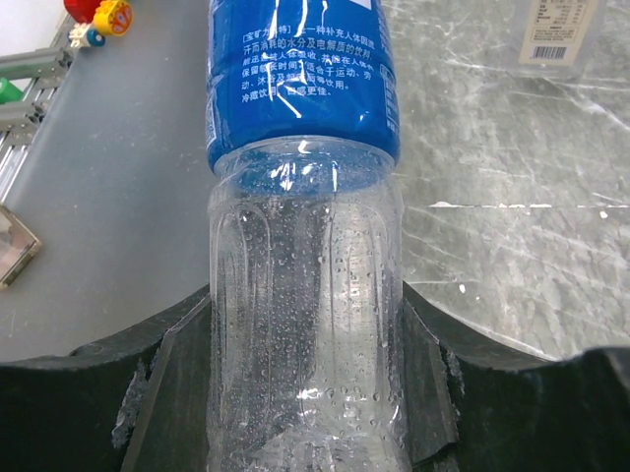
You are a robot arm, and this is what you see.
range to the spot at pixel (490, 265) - 0.352 m
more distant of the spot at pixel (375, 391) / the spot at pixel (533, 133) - the spot at pixel (533, 133)
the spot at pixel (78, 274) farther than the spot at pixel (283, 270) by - 0.374 m
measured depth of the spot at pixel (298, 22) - 0.104 m
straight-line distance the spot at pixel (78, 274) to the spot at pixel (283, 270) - 0.474 m
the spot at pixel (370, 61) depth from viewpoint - 0.109 m
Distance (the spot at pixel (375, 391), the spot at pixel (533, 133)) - 0.390 m
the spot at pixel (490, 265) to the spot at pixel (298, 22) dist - 0.307 m
